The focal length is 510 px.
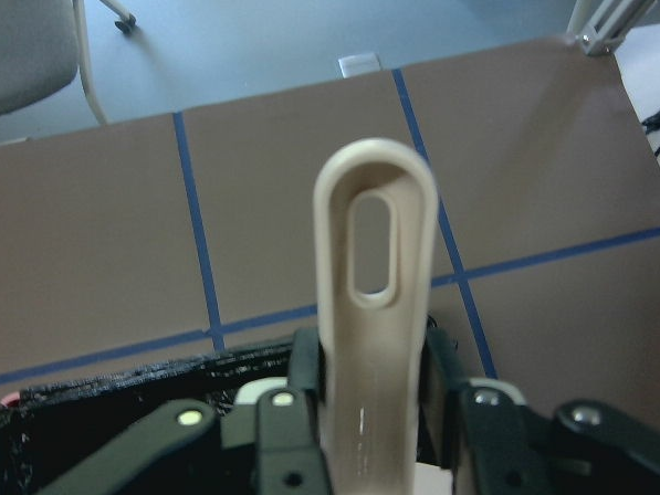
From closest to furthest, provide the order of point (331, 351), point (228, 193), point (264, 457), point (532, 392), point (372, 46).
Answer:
1. point (264, 457)
2. point (331, 351)
3. point (532, 392)
4. point (228, 193)
5. point (372, 46)

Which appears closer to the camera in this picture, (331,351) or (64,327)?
(331,351)

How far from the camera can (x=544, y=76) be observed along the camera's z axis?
0.573m

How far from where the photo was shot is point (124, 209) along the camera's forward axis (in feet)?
1.707

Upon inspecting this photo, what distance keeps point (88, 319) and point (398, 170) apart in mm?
442

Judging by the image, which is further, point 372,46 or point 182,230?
point 372,46

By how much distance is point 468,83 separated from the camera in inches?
22.43

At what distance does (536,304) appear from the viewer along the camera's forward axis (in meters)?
0.485

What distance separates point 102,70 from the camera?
48.51 inches

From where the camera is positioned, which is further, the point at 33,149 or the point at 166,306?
the point at 33,149

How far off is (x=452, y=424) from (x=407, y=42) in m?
1.277

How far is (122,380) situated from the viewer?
14.07 inches

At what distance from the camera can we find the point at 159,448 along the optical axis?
0.301ft

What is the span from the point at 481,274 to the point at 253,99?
1.003 ft

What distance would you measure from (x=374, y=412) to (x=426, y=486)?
0.077 metres

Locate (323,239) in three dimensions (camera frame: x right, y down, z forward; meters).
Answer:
(-0.002, -0.002, 0.134)

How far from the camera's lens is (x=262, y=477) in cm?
8.3

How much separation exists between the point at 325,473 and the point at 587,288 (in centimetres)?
47.5

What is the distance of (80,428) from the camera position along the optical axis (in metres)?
0.352

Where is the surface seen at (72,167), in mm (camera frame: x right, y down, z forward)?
(-270, -84, 536)

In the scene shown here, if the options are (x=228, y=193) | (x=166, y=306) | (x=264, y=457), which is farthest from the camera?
(x=228, y=193)

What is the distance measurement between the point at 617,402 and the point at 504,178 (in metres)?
0.236

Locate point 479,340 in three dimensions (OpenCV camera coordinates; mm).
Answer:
(139, 87, 475)
